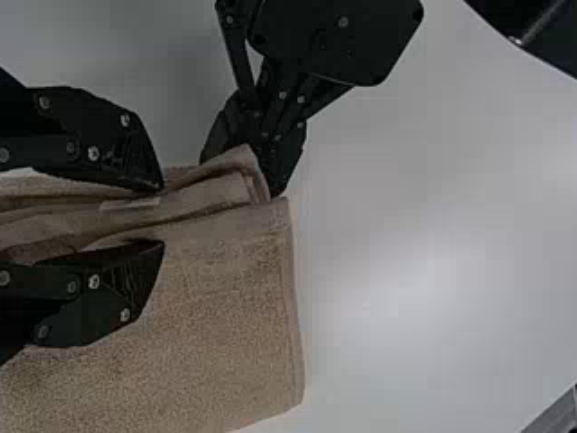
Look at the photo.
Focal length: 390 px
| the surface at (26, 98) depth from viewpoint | 12 centimeters |
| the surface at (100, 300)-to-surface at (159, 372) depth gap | 10 centimeters |
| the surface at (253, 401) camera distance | 27 centimeters |
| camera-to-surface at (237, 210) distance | 21 centimeters |
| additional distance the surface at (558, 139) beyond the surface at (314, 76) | 22 centimeters |
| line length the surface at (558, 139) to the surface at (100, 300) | 47 centimeters |
